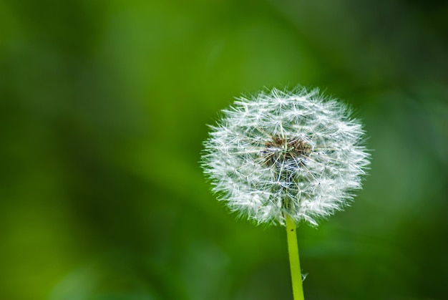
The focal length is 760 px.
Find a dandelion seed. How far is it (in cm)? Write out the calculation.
Pixel: (286, 157)
Opposite edges: (202, 161), (368, 154)
Size in the image = sqrt((368 - 202)^2 + (161 - 154)^2) = 166 px
Physical size: about 4.7 cm
Depth = focal length * physical size / size in the image = 760 * 4.7 / 166 = 21.5 cm
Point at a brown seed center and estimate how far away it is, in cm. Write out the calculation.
Pixel: (285, 151)
Opposite edges: (263, 152), (310, 149)
Size in the image = sqrt((310 - 263)^2 + (152 - 149)^2) = 47 px
Physical size: about 1.3 cm
Depth = focal length * physical size / size in the image = 760 * 1.3 / 47 = 21.0 cm
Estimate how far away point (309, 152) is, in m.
0.208
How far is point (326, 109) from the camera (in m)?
0.235
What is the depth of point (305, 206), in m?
0.200
